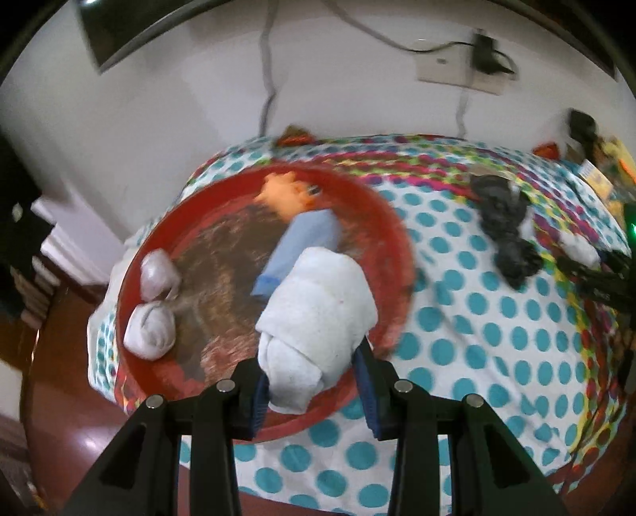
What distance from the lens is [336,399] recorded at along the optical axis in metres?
0.141

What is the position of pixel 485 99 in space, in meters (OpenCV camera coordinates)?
(0.318, -0.323, 0.278)

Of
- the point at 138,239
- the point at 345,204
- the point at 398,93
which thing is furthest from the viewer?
the point at 138,239

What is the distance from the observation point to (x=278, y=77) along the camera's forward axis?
0.312m

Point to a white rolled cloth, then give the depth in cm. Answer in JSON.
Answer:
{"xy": [318, 310], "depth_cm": 9.6}

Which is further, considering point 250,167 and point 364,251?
point 250,167

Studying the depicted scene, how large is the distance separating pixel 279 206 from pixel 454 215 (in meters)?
0.213

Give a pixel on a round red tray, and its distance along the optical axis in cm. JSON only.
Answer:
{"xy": [392, 222], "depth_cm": 22.3}

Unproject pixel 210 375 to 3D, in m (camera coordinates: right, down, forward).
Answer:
(-0.097, 0.095, 0.200)

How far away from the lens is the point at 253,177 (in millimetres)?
321

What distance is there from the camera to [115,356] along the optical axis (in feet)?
1.129

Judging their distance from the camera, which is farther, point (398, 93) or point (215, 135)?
point (215, 135)

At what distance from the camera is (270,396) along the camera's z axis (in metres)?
0.085

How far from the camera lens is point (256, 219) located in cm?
30.7

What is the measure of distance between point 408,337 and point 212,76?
0.497 meters

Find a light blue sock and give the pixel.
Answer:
(302, 246)

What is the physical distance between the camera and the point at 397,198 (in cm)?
29.0

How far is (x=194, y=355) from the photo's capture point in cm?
21.3

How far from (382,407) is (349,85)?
442 mm

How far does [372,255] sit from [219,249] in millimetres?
183

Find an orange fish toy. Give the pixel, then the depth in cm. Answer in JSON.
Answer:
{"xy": [284, 193], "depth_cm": 25.4}
